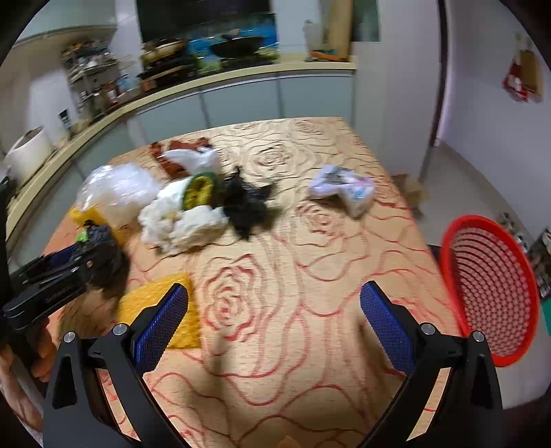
3D distance between the point at (171, 63) and the point at (391, 282)	1225 mm
more distant: the point at (310, 90) or the point at (414, 297)	the point at (310, 90)
camera depth of the point at (437, 166)	1403 mm
the point at (447, 191) camera distance	1174 mm
the point at (182, 241) range from camera	188 mm
depth diff the point at (171, 63) - the point at (391, 282)	592 mm
3D distance between the point at (310, 90) and the point at (447, 191)	1237 mm
the point at (414, 297) to the point at (437, 166) straight line	1923 mm
